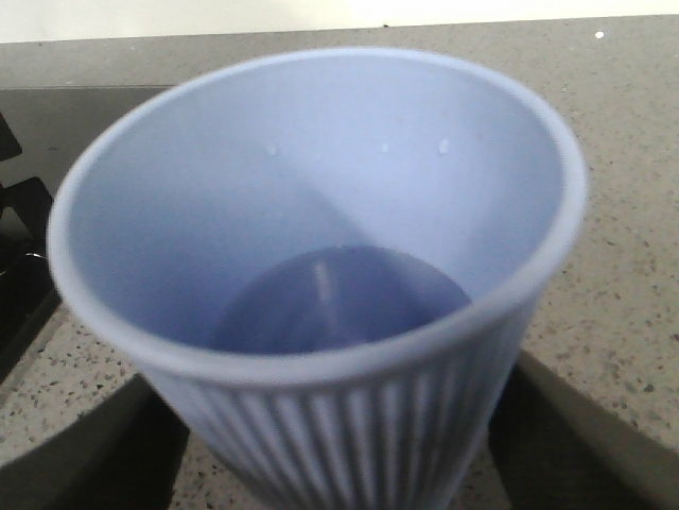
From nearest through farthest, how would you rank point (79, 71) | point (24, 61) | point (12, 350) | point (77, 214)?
point (77, 214) < point (12, 350) < point (79, 71) < point (24, 61)

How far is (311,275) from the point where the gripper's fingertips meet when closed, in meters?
0.032

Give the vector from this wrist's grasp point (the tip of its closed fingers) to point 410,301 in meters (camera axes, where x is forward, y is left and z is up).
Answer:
(0.017, -0.017, 0.017)

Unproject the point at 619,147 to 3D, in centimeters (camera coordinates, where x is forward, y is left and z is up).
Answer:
(25.5, -13.4, 4.7)

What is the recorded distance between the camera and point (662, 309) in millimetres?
183

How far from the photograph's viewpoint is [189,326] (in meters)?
0.114

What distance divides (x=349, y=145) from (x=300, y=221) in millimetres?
23

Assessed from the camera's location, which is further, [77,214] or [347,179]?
[347,179]

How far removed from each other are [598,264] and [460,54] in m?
0.199

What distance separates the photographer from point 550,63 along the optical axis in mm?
326

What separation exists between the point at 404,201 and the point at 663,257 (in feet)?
0.431

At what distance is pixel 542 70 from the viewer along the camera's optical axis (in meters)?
0.320

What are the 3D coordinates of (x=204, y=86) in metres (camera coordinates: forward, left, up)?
(0.107, 0.029, 0.032)

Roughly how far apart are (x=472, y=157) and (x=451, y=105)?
11mm

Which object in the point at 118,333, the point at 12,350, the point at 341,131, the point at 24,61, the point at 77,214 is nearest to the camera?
the point at 118,333

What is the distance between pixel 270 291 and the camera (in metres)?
0.133

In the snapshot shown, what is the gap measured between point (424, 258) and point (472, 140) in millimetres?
37

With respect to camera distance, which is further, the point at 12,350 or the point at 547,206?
the point at 12,350

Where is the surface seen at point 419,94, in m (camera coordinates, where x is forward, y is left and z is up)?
(0.109, -0.016, 0.031)

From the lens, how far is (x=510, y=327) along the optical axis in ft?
0.216

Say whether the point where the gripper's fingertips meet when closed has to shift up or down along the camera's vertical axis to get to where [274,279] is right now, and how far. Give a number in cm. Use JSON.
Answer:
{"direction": "up", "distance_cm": 2.3}

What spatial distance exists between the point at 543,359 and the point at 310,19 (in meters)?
0.328

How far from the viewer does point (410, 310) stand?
0.134 meters

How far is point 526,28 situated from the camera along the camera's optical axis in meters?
0.366

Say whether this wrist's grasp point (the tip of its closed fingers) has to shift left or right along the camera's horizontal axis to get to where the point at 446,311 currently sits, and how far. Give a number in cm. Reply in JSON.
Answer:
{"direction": "right", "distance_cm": 2.5}

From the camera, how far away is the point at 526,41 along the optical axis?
1.150 ft

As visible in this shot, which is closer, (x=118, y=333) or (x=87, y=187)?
(x=118, y=333)
